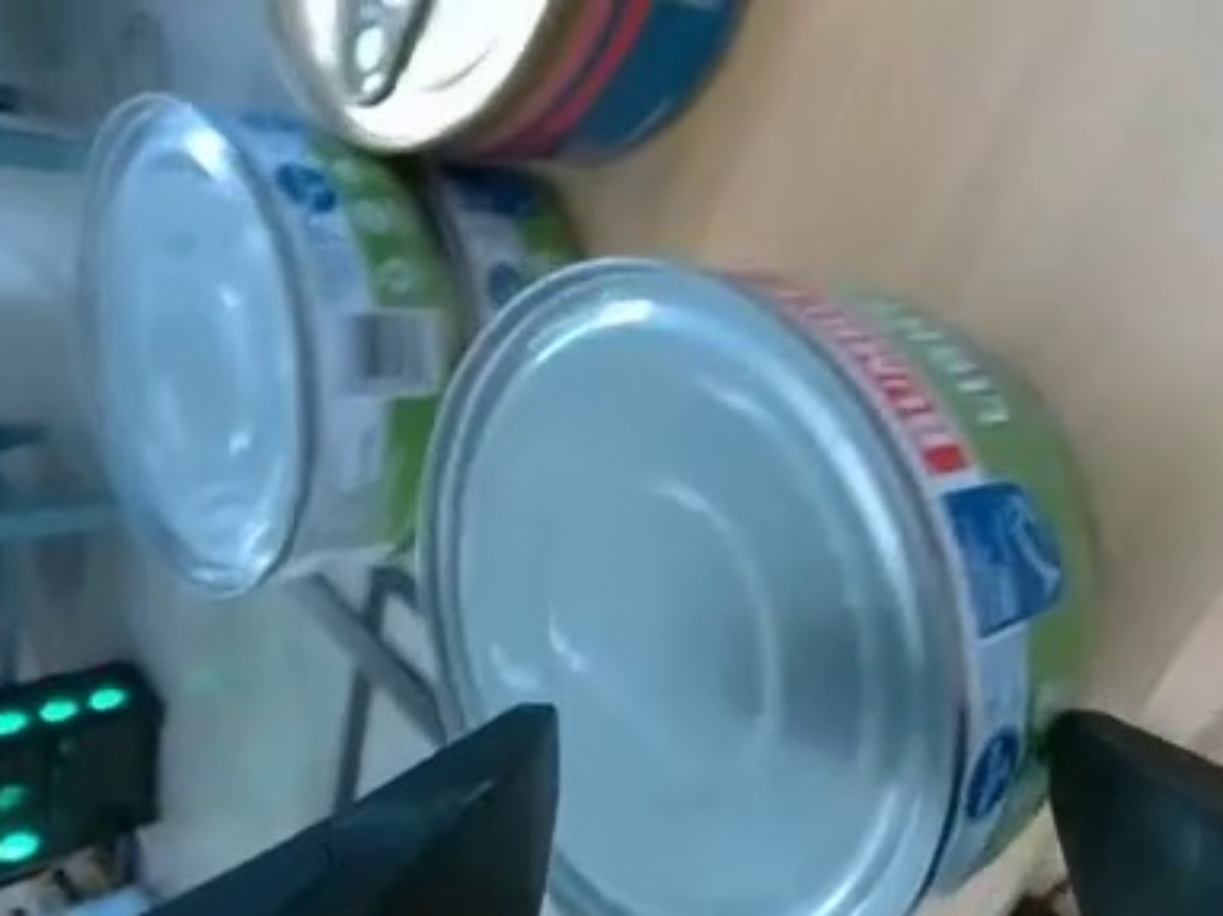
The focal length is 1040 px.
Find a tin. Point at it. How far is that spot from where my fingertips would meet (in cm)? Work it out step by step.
Where the fingertips would meet: at (807, 764), depth ≈ 11.0 cm
Tin: at (755, 537), depth ≈ 12.3 cm
Ahead = object depth − fingertip depth = 12.3 − 11.0 = 1.3 cm
Right of the fingertips ≈ -0.5 cm
Down from the fingertips ≈ -2.5 cm
Total distance = √(ahead² + right² + down²) = √(1.3² + (-0.5)² + (-2.5)²) = 2.9 cm
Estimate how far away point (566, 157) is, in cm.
18.2
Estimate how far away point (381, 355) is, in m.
0.163
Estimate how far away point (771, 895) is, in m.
0.132
